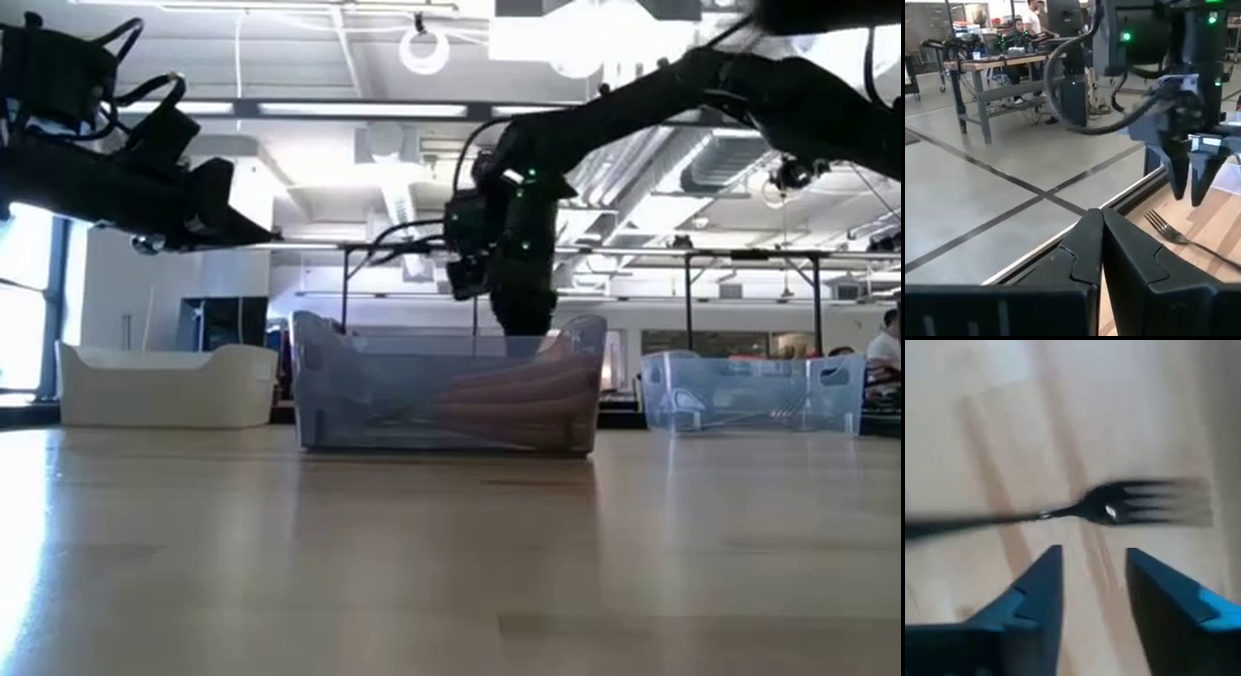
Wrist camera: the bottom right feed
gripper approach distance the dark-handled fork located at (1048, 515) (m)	0.06
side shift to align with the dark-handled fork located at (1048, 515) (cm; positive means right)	-2
